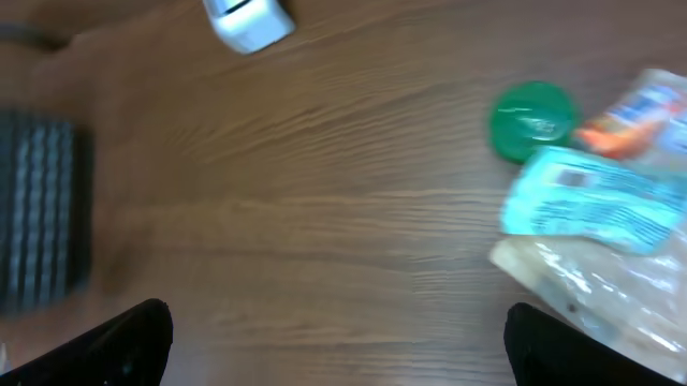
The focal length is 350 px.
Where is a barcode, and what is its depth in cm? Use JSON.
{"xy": [573, 178], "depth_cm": 24.1}
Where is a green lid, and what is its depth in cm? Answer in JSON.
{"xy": [532, 121], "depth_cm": 26.8}
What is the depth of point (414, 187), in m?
0.396
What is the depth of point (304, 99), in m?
0.478
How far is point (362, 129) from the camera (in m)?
0.433
